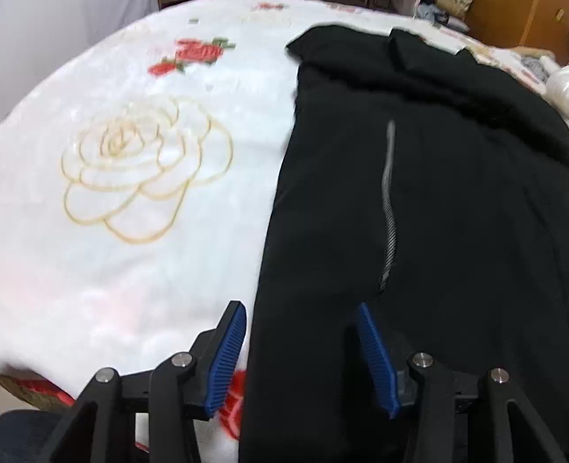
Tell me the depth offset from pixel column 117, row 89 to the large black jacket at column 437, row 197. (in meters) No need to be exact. -0.11 meters
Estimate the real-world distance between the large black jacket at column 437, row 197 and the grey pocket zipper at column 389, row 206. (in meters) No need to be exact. 0.04 meters
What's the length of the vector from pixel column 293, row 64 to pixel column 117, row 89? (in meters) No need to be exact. 0.26 meters
